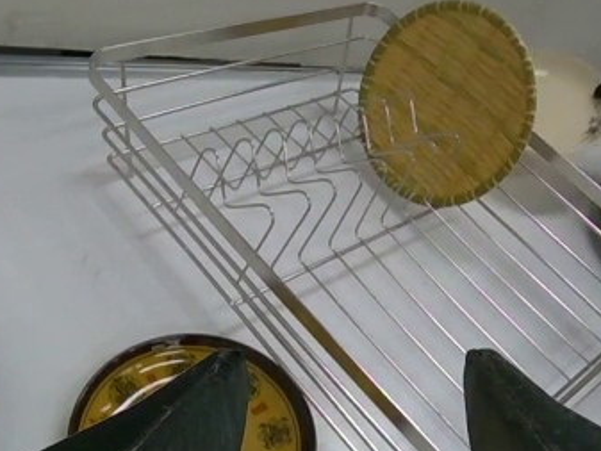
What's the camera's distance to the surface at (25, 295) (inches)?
20 in
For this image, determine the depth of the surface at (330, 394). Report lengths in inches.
19 in
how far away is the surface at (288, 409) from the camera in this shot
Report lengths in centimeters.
47 cm
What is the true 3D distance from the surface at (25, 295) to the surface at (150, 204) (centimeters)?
13 cm
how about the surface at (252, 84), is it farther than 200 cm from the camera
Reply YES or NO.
NO
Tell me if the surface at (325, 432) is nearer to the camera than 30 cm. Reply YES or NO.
NO
